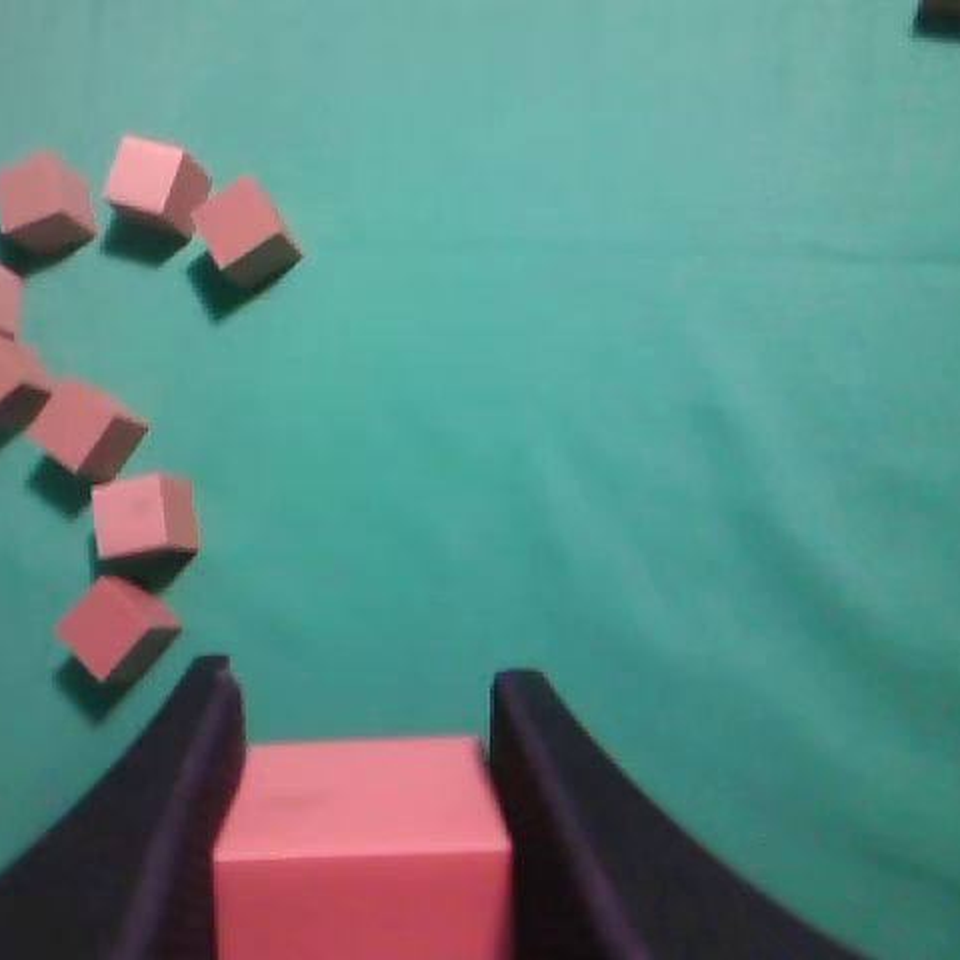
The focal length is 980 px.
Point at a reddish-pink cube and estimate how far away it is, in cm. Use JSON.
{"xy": [43, 195], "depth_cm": 42.8}
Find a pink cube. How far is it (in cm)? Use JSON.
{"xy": [119, 629], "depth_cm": 37.7}
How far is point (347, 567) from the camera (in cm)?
39.3
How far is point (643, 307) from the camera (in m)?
0.380
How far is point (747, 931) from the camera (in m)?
0.068
